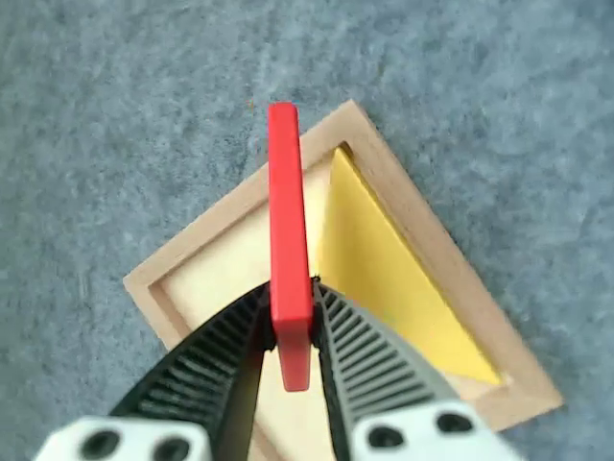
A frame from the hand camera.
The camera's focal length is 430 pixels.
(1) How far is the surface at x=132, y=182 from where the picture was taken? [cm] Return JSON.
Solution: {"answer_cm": 18.1}
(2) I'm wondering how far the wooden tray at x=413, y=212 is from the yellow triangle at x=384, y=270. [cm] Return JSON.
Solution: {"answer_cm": 2.1}
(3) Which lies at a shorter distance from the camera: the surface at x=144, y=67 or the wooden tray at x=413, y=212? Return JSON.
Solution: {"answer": "wooden tray at x=413, y=212"}
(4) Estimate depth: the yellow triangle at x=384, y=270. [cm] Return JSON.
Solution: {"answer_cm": 14.6}
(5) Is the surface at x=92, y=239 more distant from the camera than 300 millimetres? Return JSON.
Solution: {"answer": false}
